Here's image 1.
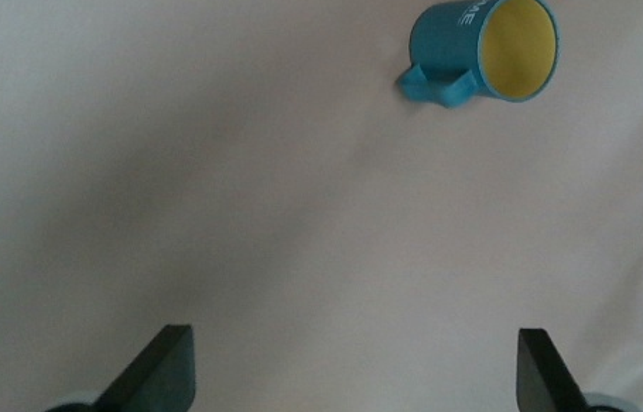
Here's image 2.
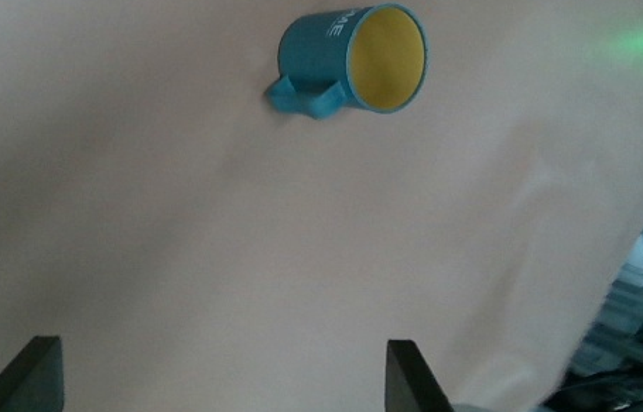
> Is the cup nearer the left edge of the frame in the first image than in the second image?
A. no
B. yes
A
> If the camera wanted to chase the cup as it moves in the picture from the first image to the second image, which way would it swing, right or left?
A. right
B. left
B
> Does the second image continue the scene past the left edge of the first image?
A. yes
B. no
B
